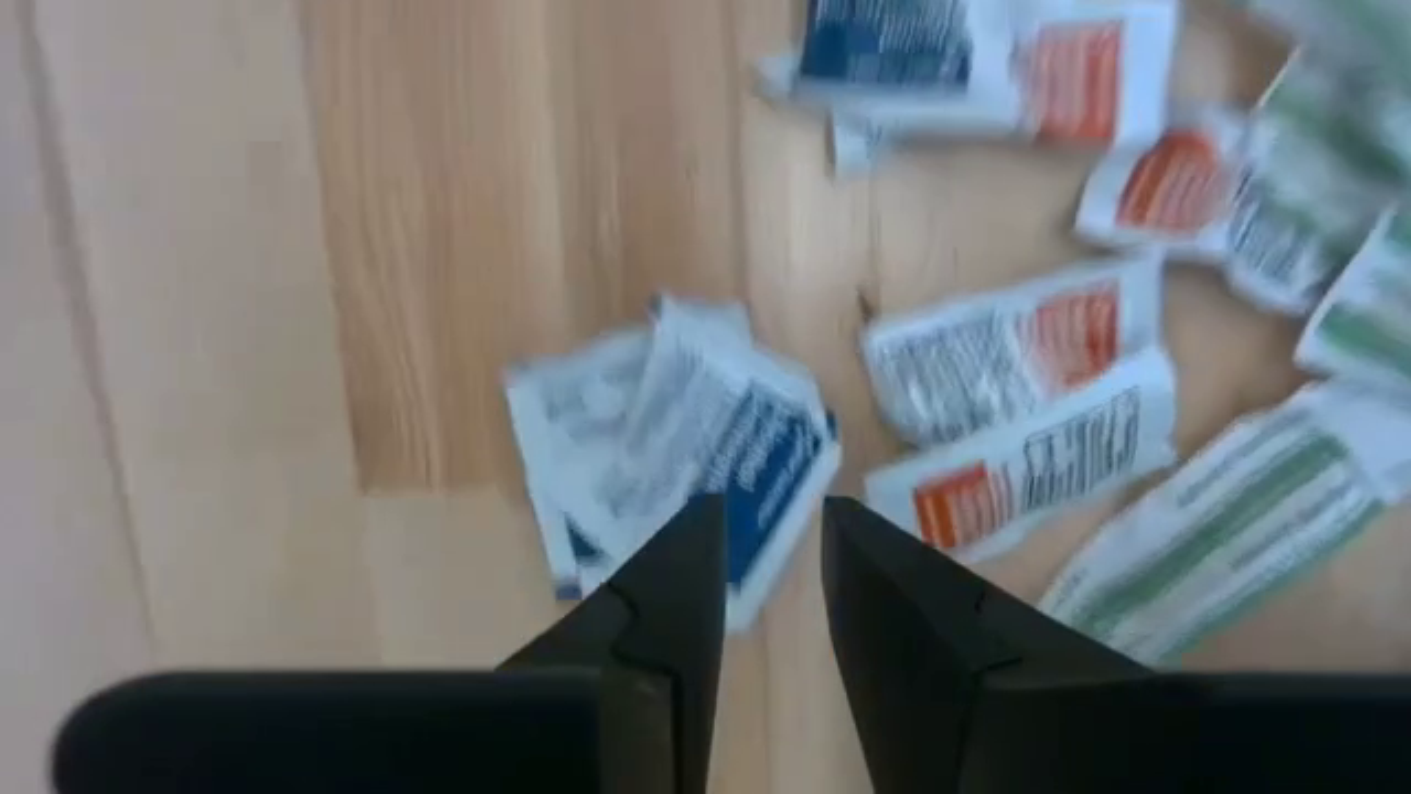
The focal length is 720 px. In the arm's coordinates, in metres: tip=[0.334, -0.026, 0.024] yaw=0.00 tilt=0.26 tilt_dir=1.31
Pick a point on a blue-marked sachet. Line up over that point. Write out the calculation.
Blue-marked sachet: pixel (704, 459)
Spot straight below the gripper: (751, 477)
Gap right in the picture ≈ -0.009 m
Gap up in the picture ≈ 0.003 m
Picture right, in the arm's axes = (cos(yaw), sin(yaw)) = (cos(0.00), sin(0.00)) = (1.000, 0.000)
Picture up, in the arm's axes = (-sin(yaw), cos(yaw)) = (0.000, 1.000)
Move = gap right × picture right + gap up × picture up = -0.009 × (1.000, 0.000) + 0.003 × (0.000, 1.000) = (-0.009, 0.003) m
Target = tip + move = (0.334, -0.026) + (-0.009, 0.003) = (0.325, -0.023) m
Length of the move = √((-0.009)² + 0.003²) = 0.009 m
Lined up before the move (within 0.02 m)? 0.009 < 0.02, so yes
